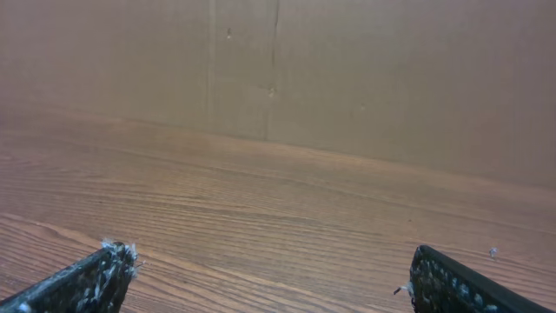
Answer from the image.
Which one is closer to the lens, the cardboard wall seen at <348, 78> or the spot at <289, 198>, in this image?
The spot at <289, 198>
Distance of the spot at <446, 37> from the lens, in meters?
Roughly 0.503 meters
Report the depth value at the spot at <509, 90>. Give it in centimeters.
Roughly 51.2 centimeters
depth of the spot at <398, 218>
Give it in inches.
Roughly 16.7 inches
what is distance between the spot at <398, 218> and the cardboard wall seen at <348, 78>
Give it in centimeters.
Roughly 28.9 centimeters
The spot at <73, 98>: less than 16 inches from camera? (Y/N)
N
